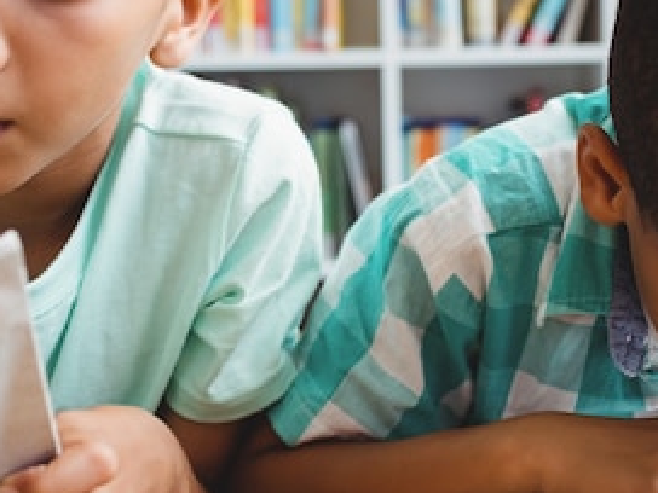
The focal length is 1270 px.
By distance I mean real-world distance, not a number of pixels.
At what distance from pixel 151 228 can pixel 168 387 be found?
0.12 meters

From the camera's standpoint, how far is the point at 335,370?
839 millimetres

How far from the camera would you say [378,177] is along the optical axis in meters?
2.91

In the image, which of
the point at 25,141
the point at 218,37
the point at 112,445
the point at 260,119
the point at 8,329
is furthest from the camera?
the point at 218,37

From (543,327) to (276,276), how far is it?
0.62 ft

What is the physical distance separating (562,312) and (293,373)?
19 cm

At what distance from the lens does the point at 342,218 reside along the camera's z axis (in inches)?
109

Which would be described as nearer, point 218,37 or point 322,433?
point 322,433

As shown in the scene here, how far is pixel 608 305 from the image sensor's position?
0.81m

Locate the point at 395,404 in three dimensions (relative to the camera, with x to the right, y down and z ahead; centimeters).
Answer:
(4, 10, 85)

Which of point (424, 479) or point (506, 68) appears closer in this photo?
point (424, 479)

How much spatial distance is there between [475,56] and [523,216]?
1.81 meters

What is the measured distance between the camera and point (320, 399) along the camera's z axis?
0.84 metres

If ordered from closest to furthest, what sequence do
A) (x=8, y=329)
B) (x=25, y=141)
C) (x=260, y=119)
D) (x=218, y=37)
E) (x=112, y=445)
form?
1. (x=8, y=329)
2. (x=112, y=445)
3. (x=25, y=141)
4. (x=260, y=119)
5. (x=218, y=37)

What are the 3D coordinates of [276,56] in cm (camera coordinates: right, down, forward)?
(-11, -39, 258)

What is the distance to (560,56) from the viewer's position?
2585 millimetres

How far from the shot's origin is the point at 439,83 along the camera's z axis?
3.01m

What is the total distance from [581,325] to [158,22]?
0.36 metres

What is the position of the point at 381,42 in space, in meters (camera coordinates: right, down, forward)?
(0.11, -0.44, 2.74)

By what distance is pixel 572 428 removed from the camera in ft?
2.45

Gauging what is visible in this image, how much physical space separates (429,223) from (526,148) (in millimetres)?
93

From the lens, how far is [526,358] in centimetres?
87

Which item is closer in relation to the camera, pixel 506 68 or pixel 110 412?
pixel 110 412
